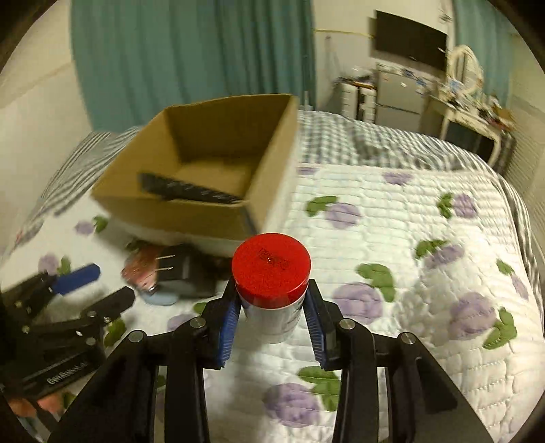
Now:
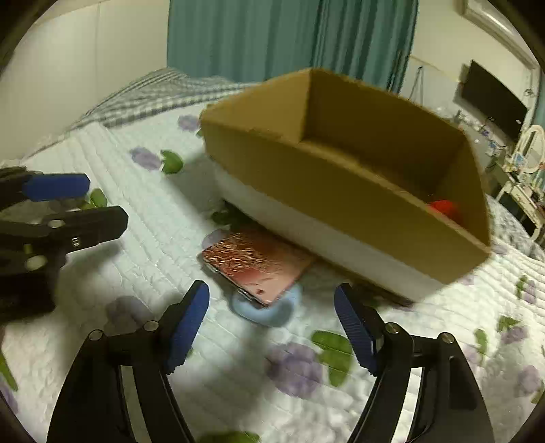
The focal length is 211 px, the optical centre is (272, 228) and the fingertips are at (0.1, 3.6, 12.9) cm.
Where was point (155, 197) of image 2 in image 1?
[94, 250]
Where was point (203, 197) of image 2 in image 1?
[120, 237]
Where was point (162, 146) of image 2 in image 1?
[93, 214]
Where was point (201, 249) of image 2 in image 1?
[121, 270]
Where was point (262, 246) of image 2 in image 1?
[150, 255]
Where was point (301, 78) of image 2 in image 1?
[159, 120]
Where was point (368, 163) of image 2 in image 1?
[232, 160]
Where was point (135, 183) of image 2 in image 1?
[79, 248]
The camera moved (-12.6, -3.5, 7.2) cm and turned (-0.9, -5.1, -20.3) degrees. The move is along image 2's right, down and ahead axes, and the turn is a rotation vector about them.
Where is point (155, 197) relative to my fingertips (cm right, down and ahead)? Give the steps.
In image 1: (94, 250)
Lens distortion: too large to triangulate
Depth ≈ 17.9 cm
Right of the camera ≈ -11.3 cm
Down from the camera ≈ -3.0 cm
From the fingertips = (right, down, depth) - fingertips = (-11.3, -3.0, 17.9) - (0.1, 3.6, 12.9) = (-11.4, -6.6, 5.0) cm
Would closing now pinch that exact spot? no
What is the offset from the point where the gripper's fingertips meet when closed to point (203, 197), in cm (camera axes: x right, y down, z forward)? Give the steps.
In image 1: (120, 237)
Lens distortion: too large to triangulate
Depth ≈ 20.6 cm
Right of the camera ≈ -7.1 cm
Down from the camera ≈ -3.2 cm
From the fingertips = (right, down, depth) - fingertips = (-7.1, -3.2, 20.6) - (0.1, 3.6, 12.9) = (-7.2, -6.8, 7.7) cm
Would closing now pinch that exact spot? no
